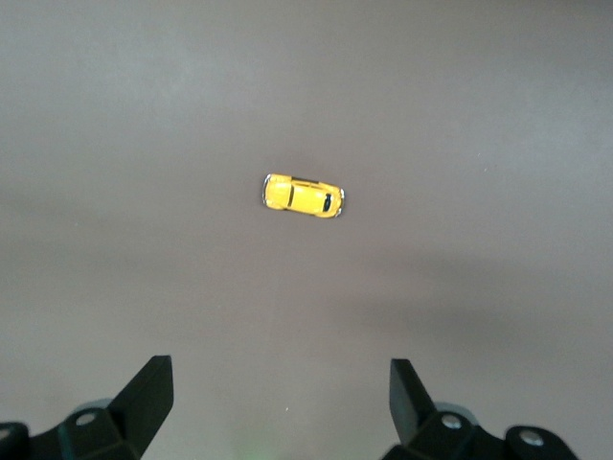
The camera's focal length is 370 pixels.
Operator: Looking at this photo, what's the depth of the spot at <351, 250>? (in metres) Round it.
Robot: I'd estimate 0.55 metres.
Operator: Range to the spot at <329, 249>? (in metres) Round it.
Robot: Roughly 0.55 metres from the viewpoint.
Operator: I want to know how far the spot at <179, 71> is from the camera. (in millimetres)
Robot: 501 millimetres, roughly.
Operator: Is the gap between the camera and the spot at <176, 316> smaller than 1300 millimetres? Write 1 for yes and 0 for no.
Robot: 1
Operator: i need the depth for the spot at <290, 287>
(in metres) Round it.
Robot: About 0.56 metres.
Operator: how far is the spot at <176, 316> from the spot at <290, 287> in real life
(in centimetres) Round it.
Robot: About 19 centimetres.
